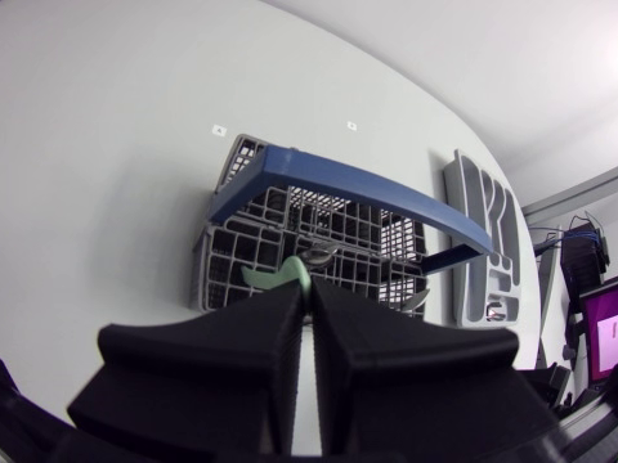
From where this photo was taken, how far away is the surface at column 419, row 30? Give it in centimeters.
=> ~51.2 centimeters
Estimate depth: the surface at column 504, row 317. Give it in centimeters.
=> ~57.0 centimeters
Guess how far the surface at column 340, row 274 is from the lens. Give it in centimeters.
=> ~24.3 centimeters
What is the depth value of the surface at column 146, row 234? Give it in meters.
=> ~0.280 meters
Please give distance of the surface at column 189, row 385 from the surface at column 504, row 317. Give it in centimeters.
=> ~74.5 centimeters
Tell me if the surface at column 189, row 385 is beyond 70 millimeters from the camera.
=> no
